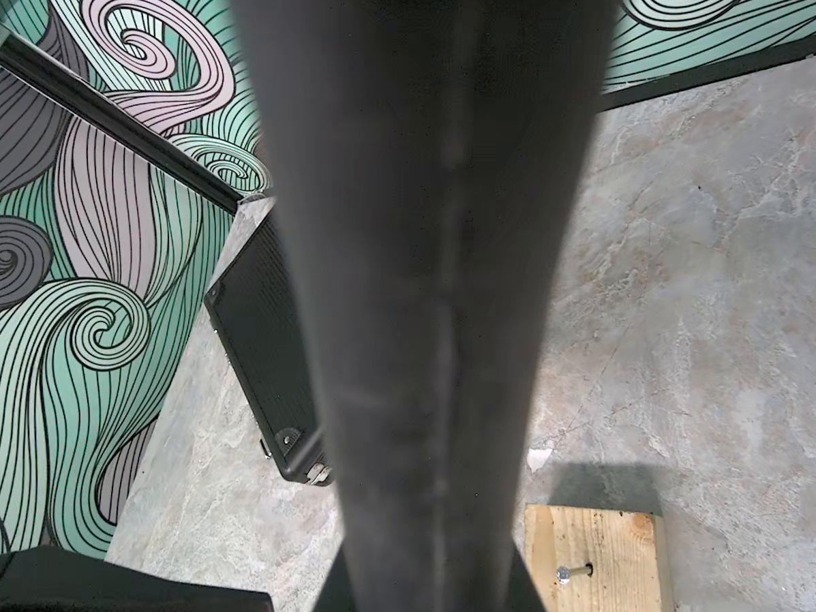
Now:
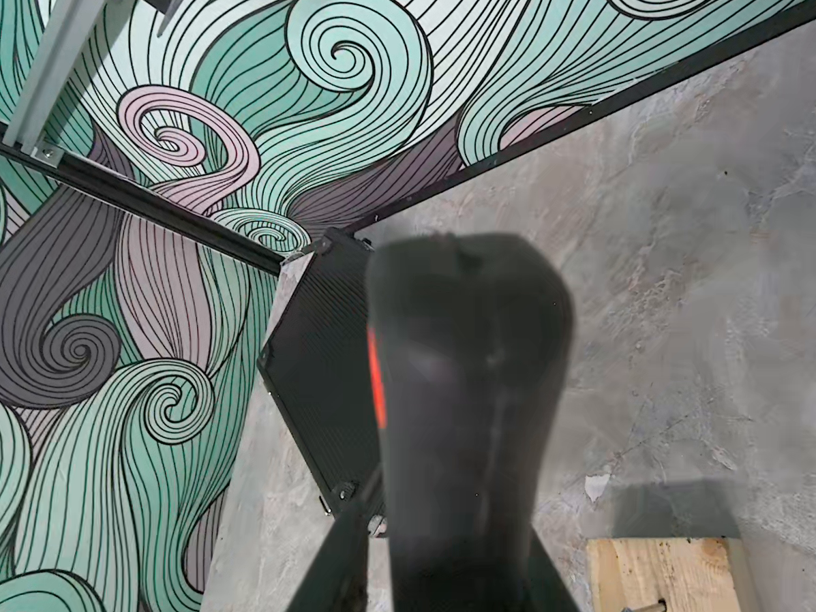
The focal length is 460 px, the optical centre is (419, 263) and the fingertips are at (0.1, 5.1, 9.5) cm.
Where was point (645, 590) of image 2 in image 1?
[575, 554]
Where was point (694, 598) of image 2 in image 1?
[619, 564]
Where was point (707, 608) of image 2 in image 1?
[629, 574]
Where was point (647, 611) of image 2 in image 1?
[575, 573]
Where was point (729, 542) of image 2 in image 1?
[655, 518]
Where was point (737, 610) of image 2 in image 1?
[655, 577]
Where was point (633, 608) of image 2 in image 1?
[564, 569]
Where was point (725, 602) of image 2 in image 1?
[646, 570]
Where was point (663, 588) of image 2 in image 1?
[592, 553]
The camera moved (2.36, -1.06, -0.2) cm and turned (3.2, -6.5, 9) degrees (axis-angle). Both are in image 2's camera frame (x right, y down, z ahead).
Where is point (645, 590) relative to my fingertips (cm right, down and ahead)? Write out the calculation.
Match in image 1: (575, 554)
Lens distortion: small, but non-square pixels can throw off triangulation
Depth ≈ 25.5 cm
Right of the camera ≈ 12.5 cm
Down from the camera ≈ 16.9 cm
Offset = (right, down, depth) - fingertips = (12.5, 16.9, 25.5) - (0.1, 5.1, 9.5) = (12.4, 11.8, 16.0) cm
Between the fingers? no
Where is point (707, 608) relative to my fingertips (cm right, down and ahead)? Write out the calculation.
Match in image 1: (629, 574)
Lens distortion: small, but non-square pixels can throw off triangulation
Depth ≈ 23.5 cm
Right of the camera ≈ 14.7 cm
Down from the camera ≈ 16.5 cm
Offset = (right, down, depth) - fingertips = (14.7, 16.5, 23.5) - (0.1, 5.1, 9.5) = (14.6, 11.4, 14.0) cm
Between the fingers? no
